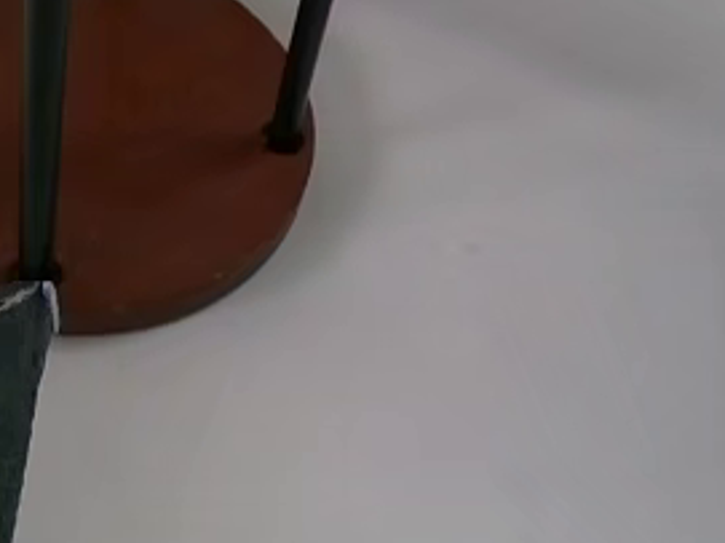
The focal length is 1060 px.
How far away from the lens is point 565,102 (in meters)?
0.27

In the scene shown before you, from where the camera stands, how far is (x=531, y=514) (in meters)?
0.20

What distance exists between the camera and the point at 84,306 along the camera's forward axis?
0.19m

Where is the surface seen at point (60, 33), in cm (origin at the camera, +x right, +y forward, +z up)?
(-4.2, 14.5, 3.3)

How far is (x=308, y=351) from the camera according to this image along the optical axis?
20.6 centimetres

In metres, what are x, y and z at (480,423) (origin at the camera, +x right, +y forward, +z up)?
(0.023, 0.207, -0.030)

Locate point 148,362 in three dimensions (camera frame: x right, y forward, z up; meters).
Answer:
(-0.040, 0.196, -0.017)

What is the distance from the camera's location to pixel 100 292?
0.19 meters

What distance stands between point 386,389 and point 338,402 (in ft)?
0.03

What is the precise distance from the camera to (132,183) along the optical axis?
209 millimetres

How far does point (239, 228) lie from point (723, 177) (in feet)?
0.42

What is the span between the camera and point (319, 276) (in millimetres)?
217

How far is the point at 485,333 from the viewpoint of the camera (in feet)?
0.72

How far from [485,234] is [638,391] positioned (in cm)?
4.6

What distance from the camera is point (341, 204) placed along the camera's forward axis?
0.23m
